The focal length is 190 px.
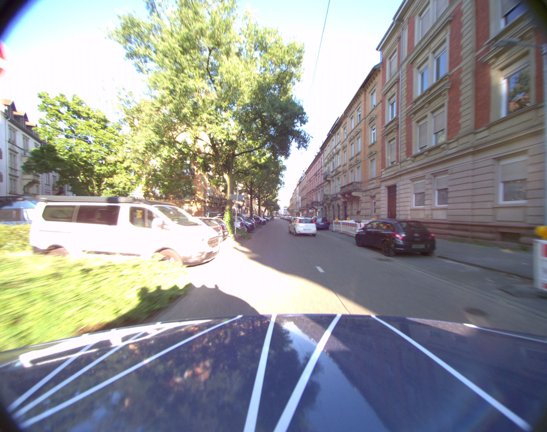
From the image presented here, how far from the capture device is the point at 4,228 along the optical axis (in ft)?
26.8

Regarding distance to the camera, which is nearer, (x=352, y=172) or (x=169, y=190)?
(x=169, y=190)

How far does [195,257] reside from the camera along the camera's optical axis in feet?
16.9

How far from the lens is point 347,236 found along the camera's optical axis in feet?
52.3

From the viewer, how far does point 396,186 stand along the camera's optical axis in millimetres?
15630

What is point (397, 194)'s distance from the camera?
14962mm

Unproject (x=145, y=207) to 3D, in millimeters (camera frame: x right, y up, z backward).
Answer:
(-3535, 301, -5267)

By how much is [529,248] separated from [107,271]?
43.2 ft

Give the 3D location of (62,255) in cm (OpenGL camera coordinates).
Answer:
(-571, -101, -518)

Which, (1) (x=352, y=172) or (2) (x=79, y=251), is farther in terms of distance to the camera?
(1) (x=352, y=172)

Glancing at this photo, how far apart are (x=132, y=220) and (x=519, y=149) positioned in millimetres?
13771

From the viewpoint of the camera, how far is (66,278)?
255 centimetres

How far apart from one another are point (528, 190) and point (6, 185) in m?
50.8

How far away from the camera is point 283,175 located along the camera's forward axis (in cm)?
2561

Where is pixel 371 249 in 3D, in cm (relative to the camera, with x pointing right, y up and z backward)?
(498, -161, -984)

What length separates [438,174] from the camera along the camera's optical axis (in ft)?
36.7

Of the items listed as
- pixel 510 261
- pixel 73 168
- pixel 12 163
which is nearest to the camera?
pixel 510 261

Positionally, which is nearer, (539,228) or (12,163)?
(539,228)

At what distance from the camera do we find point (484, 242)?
8747 millimetres

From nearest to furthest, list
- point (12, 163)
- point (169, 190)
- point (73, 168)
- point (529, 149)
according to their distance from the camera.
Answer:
point (529, 149) < point (169, 190) < point (73, 168) < point (12, 163)

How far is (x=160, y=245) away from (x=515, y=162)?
13.4 meters

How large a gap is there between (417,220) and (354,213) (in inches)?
398

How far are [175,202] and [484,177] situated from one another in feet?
94.8
